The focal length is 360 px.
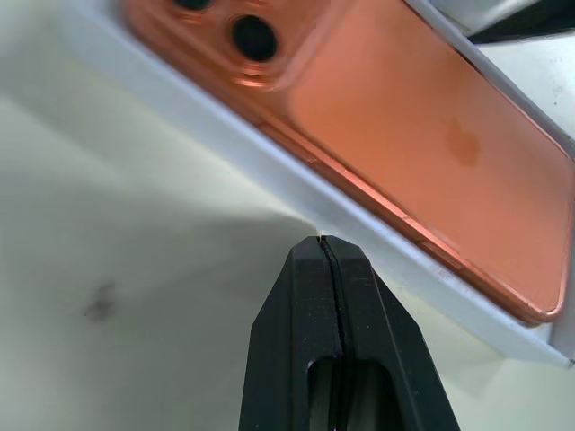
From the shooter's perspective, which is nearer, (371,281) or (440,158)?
(371,281)

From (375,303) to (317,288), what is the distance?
0.011 metres

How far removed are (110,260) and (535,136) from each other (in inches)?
5.81

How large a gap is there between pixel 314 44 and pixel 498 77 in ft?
0.268

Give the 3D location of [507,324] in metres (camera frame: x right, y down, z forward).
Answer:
(0.068, 0.033, 0.108)

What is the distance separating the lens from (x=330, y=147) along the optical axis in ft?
0.288

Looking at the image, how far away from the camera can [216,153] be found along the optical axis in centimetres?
10.3

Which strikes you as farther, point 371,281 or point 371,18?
point 371,18

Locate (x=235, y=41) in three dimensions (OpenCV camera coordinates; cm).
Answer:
(-1.2, -4.0, 8.0)

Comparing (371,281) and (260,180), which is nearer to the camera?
(371,281)

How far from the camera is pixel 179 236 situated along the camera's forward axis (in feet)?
0.317

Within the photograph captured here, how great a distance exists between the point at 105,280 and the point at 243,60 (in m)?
0.063

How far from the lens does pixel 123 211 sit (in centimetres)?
9.3

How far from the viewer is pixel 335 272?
0.072m

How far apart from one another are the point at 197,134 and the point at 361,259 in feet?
0.188

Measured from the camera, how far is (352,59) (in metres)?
0.096

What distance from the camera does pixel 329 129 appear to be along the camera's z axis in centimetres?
8.8

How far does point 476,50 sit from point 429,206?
7.2 centimetres

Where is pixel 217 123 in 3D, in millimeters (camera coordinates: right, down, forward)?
(-17, -23, 88)

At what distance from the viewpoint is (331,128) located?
0.291 feet

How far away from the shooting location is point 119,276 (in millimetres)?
90
